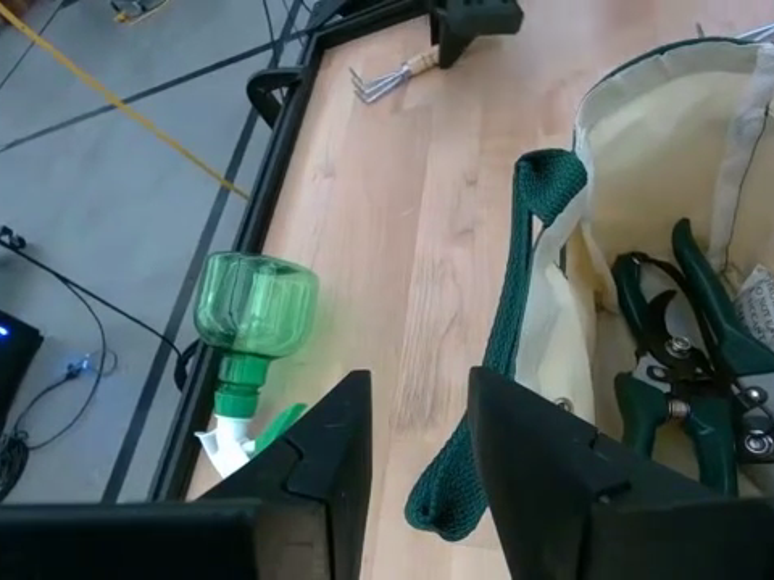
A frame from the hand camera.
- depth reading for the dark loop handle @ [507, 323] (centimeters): 17.5
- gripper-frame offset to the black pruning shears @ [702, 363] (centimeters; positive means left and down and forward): (-15.0, 6.0, 12.6)
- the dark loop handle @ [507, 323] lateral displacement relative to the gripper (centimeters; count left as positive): -3.7
